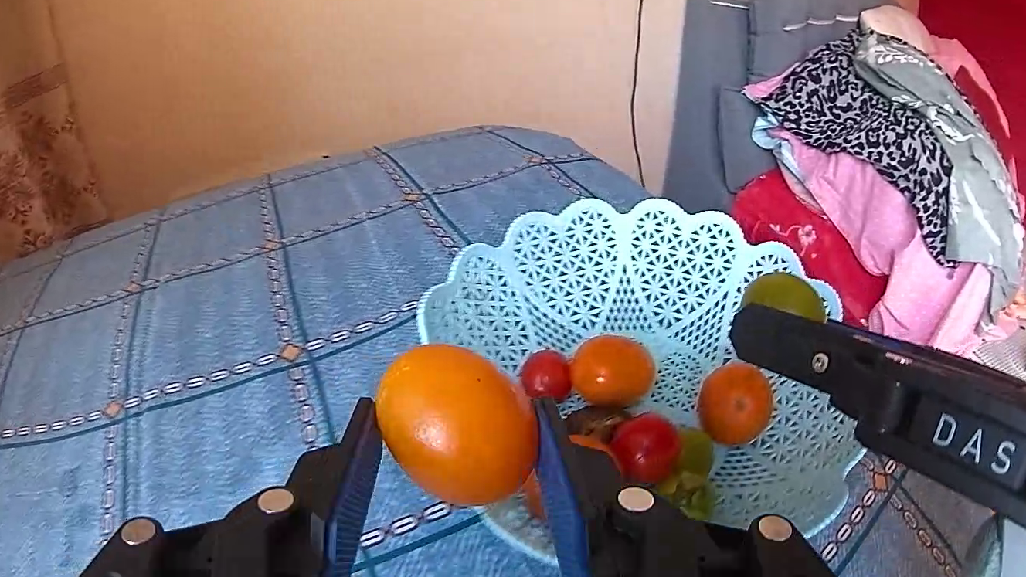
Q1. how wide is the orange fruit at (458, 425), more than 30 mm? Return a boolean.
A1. true

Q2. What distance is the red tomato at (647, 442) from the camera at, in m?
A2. Maybe 0.165 m.

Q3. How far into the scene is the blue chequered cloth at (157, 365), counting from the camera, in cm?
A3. Roughly 26.3 cm.

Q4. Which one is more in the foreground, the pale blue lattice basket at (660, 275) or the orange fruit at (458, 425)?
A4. That's the orange fruit.

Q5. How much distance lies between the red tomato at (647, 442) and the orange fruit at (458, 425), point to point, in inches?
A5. About 4.0 in apart.

